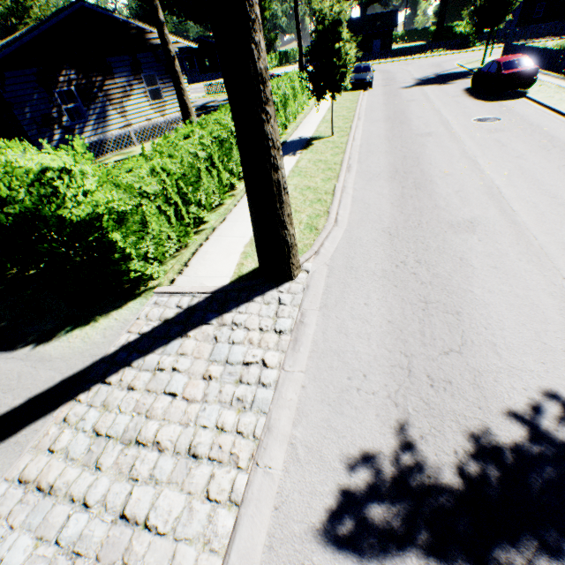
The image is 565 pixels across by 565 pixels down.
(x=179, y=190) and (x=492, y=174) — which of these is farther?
(x=492, y=174)

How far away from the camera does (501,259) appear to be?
575 centimetres

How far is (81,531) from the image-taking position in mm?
3150

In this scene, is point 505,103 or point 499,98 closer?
point 505,103

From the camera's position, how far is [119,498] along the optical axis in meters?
3.34

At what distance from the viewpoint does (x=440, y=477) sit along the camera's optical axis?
3.15 m

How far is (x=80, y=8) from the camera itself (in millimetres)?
14203

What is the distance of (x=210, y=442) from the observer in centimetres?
372

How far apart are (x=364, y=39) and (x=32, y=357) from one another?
6561 centimetres

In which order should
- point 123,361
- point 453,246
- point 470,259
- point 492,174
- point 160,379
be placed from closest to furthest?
point 160,379 < point 123,361 < point 470,259 < point 453,246 < point 492,174

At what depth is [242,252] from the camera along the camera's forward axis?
6992 millimetres

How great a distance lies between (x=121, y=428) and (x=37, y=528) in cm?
120

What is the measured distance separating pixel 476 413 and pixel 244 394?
10.1 feet

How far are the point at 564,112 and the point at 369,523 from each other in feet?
57.8

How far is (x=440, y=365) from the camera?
4.16 m

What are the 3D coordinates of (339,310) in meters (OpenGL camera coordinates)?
(1.06, -0.52, -5.25)

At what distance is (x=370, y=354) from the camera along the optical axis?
14.6ft

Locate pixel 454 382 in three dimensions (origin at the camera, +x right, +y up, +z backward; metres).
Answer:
(2.40, -1.40, -3.95)

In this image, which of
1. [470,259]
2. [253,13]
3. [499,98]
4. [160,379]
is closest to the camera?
[253,13]

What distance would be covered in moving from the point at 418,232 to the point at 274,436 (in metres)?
5.67

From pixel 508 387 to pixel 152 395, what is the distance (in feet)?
16.7

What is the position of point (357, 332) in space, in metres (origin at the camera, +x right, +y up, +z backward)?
(1.28, -0.85, -4.81)

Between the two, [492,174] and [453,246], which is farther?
[492,174]
